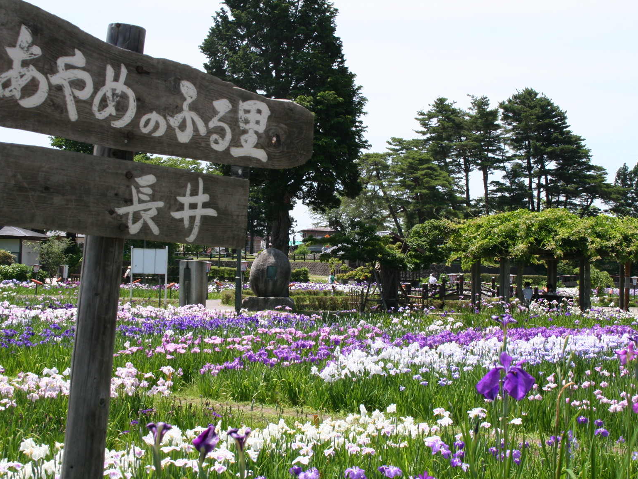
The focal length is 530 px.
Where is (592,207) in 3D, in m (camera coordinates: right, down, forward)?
(21.92, -2.58, 41.92)

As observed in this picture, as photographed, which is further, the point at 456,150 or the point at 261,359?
the point at 456,150

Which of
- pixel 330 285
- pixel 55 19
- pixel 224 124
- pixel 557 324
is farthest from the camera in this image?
pixel 330 285

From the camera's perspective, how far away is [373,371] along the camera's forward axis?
4.39 meters

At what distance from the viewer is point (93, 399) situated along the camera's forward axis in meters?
2.09

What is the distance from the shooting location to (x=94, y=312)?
211 centimetres

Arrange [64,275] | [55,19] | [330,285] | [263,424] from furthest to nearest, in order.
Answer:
[330,285] → [64,275] → [263,424] → [55,19]

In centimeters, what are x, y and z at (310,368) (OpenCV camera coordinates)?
(-8, 126, 515)

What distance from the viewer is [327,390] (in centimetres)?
437

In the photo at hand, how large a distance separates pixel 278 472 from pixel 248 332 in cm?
487

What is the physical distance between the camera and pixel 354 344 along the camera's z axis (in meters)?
5.68

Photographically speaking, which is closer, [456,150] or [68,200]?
[68,200]

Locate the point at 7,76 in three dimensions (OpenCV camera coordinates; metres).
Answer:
(-1.03, -0.54, 1.76)

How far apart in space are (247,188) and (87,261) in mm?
733

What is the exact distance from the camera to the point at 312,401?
439 cm

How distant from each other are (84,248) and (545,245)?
42.6 feet

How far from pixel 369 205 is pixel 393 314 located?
107 feet

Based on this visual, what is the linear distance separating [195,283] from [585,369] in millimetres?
10806

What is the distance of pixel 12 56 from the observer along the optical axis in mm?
1761

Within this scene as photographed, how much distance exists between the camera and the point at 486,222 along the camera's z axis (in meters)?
14.6

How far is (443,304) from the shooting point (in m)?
16.7

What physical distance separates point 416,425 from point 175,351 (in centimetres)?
317

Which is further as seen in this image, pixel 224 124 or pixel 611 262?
pixel 611 262
